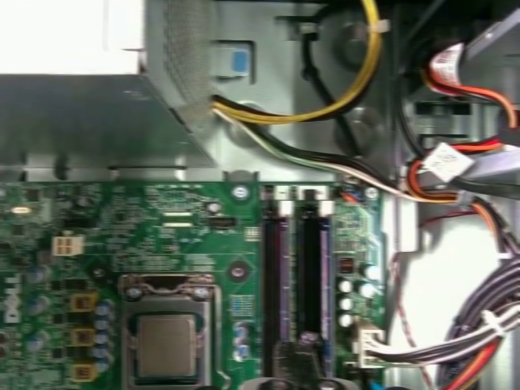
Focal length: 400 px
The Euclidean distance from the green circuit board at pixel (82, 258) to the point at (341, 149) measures 6.2 inches.
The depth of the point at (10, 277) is 8.5 inches.
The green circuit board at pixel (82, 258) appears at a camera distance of 8.5 inches.
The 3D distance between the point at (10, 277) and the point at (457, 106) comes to 10.5 inches.
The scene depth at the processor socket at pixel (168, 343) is 8.2 inches.
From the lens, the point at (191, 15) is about 5.5 inches away.
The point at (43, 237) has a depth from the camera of 8.5 inches.
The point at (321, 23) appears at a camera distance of 9.3 inches.
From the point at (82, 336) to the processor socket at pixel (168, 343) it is 1.8 inches.
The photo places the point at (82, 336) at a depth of 8.2 inches.
